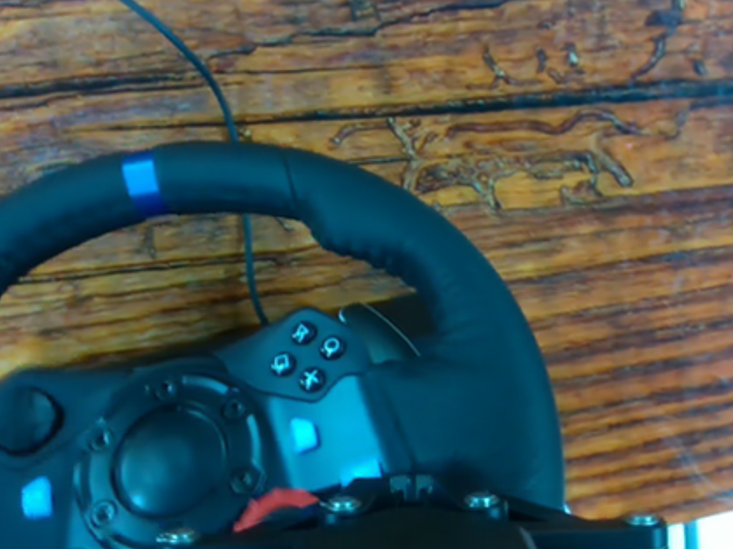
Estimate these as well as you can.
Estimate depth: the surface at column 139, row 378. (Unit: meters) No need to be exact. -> It's roughly 0.30 meters from the lens.
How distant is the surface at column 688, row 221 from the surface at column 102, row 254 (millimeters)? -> Looks like 332 millimeters.
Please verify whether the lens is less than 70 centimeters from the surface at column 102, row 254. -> Yes.
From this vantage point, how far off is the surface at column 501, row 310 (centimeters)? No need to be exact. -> It's 30 centimeters away.
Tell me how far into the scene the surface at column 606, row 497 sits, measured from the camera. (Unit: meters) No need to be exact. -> 0.50 meters.
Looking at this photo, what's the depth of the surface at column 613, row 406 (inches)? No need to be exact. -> The camera is 19 inches from the surface at column 613, row 406.
